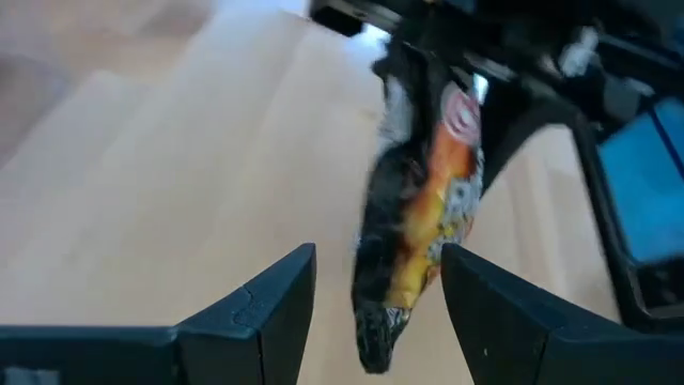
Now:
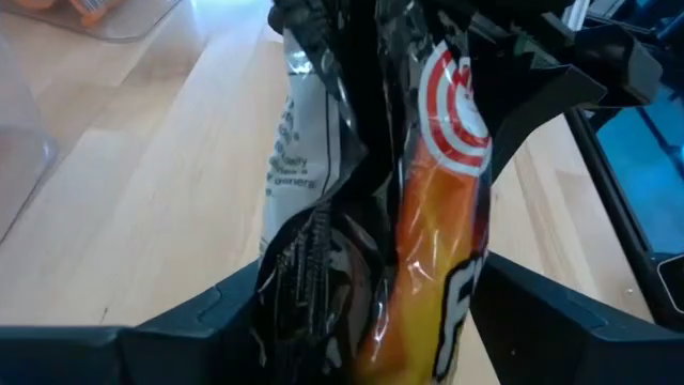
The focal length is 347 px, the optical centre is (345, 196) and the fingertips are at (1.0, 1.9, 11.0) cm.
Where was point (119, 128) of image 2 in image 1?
[126, 74]
